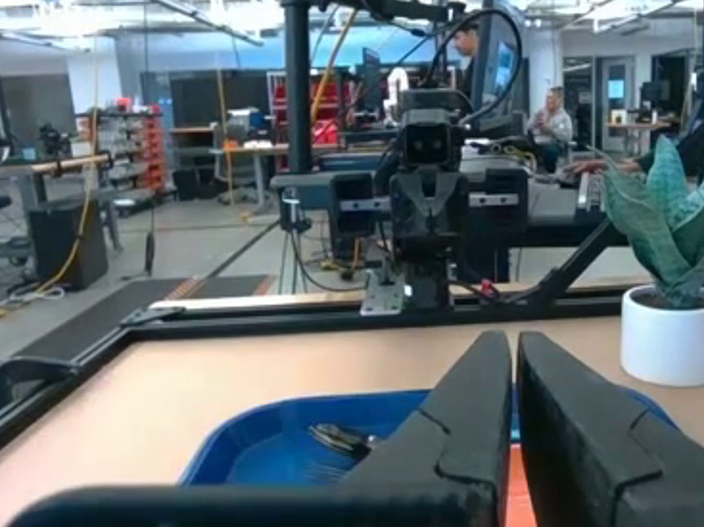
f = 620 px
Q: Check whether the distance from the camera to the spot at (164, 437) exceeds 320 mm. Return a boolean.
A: true
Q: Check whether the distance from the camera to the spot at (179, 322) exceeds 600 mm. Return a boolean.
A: true
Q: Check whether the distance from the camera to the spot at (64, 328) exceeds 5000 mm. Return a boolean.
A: false
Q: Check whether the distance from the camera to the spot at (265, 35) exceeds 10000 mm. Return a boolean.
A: false
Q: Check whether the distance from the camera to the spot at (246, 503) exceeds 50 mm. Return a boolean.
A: false
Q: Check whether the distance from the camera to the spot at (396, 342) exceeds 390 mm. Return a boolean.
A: true
